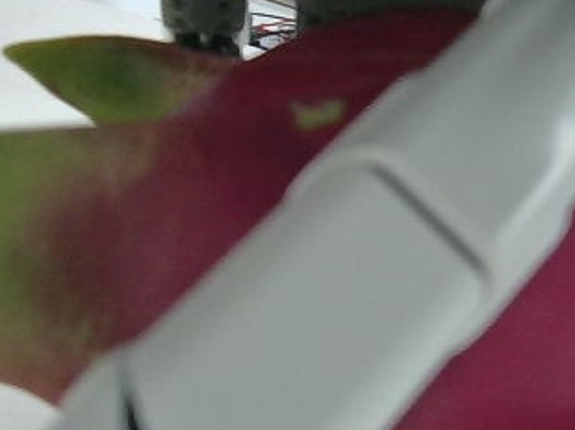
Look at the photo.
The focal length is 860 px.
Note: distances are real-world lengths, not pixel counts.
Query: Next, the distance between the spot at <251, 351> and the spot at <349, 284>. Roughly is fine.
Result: It comes to 1 cm.
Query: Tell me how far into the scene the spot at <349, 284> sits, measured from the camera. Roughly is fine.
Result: About 6 cm from the camera.
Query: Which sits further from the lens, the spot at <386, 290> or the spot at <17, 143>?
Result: My answer is the spot at <17, 143>.
